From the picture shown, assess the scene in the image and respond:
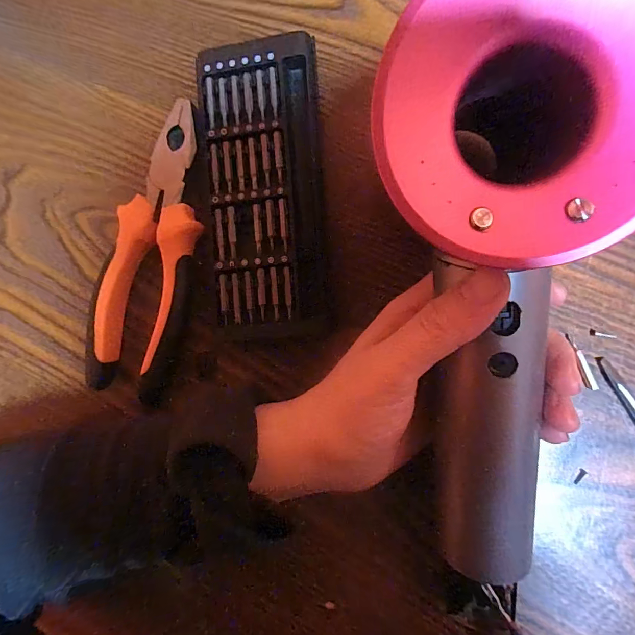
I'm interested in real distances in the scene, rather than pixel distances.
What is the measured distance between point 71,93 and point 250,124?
120mm

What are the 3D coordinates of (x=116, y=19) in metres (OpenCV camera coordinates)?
(-0.118, -0.175, 0.216)

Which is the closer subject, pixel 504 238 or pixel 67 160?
pixel 504 238

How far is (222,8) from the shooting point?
20.8 centimetres

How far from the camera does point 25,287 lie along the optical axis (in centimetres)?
22.0

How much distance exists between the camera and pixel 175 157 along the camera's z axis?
0.633 feet

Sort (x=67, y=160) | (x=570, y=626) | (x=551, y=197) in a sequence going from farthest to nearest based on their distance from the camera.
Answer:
1. (x=67, y=160)
2. (x=570, y=626)
3. (x=551, y=197)

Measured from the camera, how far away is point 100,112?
0.711 feet

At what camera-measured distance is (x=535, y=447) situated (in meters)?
0.14

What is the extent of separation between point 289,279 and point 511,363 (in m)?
0.11

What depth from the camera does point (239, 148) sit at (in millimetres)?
192

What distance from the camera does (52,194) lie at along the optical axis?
0.22 m

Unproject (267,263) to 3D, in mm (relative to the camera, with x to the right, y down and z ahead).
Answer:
(-26, -28, 188)

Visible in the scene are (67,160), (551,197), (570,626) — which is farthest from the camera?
(67,160)

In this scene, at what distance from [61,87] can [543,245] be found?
27.3cm

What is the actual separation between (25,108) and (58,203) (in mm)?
63

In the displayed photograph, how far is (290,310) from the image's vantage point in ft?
0.61

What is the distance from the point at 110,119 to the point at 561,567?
0.34 metres

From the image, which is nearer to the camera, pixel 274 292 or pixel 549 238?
pixel 549 238

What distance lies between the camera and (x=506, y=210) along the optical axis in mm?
98

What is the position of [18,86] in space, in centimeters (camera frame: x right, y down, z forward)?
(-18.2, -14.0, 22.4)

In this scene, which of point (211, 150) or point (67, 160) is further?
point (67, 160)

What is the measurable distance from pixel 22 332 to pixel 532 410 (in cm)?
26.9
